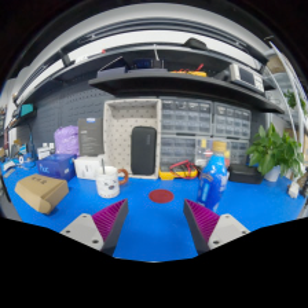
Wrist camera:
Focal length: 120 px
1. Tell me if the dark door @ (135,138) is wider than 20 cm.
no
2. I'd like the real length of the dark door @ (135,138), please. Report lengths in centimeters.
about 20.8 cm
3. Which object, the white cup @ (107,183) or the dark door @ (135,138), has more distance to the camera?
the dark door
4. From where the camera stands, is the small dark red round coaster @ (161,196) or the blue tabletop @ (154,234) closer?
the blue tabletop
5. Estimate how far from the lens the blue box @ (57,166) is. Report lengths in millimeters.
about 380 mm
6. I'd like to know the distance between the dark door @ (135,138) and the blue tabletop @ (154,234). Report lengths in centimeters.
about 37.5 cm
